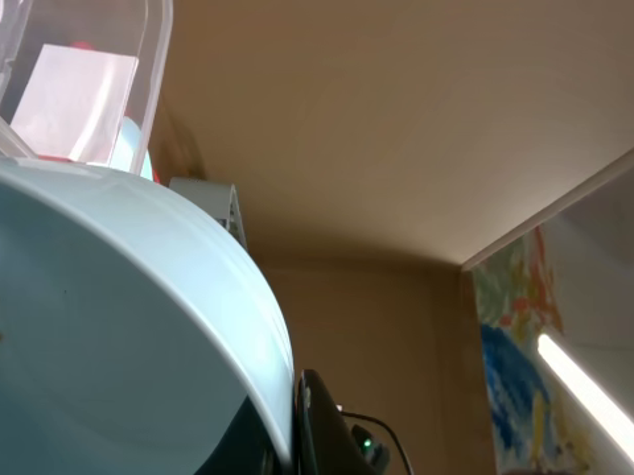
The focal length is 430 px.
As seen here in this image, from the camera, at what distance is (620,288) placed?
75.01 inches

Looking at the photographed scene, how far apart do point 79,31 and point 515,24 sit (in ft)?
1.45

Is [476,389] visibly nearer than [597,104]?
No

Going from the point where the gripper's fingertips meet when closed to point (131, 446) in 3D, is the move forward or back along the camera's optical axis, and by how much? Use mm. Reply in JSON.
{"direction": "forward", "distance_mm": 36}

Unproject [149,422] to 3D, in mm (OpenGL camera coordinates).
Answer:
(-53, -59, -132)

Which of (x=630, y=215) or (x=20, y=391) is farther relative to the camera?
(x=630, y=215)

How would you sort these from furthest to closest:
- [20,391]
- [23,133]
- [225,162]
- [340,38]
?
[225,162] → [340,38] → [23,133] → [20,391]

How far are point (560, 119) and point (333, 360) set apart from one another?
0.75 meters

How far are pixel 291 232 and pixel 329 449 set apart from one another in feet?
3.09

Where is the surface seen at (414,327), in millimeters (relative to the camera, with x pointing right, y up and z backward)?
(251, -236, -1133)

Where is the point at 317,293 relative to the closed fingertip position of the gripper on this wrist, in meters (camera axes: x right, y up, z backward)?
(0.006, -0.119, -1.076)

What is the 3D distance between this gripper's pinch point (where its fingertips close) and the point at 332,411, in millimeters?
25

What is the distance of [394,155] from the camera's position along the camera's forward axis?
718 mm

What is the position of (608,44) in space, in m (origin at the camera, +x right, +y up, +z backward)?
(0.332, 0.221, -0.505)

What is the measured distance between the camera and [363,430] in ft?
2.19

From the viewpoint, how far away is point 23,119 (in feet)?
0.76

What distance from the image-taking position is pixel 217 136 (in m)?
0.69

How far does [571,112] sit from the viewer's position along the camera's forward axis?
614mm

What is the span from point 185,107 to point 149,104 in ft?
1.32

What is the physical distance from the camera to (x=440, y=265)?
1.15m

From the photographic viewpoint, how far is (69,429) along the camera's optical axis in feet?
0.43

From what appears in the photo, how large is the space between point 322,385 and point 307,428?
1.7cm

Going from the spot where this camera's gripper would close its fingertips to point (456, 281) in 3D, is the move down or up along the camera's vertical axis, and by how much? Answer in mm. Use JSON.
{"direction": "down", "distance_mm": 83}

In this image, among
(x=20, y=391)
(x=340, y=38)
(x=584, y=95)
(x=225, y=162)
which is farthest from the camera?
(x=225, y=162)

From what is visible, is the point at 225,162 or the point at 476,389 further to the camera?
the point at 476,389

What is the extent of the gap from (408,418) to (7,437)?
1.06 meters

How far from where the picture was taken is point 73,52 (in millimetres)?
254
